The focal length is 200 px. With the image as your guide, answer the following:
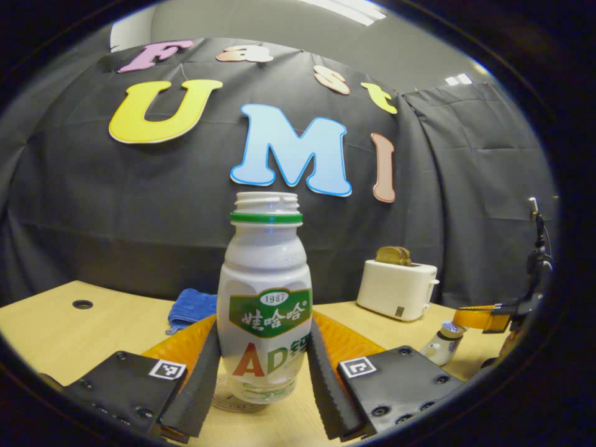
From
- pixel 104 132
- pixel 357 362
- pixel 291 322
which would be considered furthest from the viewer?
pixel 104 132

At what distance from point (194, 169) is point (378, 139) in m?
0.725

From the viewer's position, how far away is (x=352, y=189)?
648 mm

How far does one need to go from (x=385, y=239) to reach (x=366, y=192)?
217 millimetres

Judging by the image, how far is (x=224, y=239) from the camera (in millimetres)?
483

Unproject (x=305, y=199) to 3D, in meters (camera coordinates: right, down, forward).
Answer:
(0.024, -0.078, 0.574)

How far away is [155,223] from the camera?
0.407 metres

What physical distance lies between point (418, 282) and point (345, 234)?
0.293 m

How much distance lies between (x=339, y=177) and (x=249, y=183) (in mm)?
292

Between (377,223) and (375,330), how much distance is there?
42.7cm

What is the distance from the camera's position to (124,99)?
33.2 centimetres

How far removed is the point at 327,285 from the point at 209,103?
760 millimetres

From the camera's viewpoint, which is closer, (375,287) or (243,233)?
(243,233)

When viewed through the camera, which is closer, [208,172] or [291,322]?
[291,322]

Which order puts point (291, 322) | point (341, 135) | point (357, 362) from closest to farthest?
point (357, 362) → point (291, 322) → point (341, 135)

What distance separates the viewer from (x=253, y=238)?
9.3 cm

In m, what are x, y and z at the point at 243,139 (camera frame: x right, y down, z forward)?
(-0.149, -0.277, 0.514)

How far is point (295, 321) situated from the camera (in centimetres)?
9.6

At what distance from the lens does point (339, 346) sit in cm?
9.0

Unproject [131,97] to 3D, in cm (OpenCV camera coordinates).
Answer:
(-50.8, -49.2, 34.5)

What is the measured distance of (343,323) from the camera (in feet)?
1.479

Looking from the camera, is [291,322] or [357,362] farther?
[291,322]

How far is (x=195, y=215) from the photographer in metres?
0.454
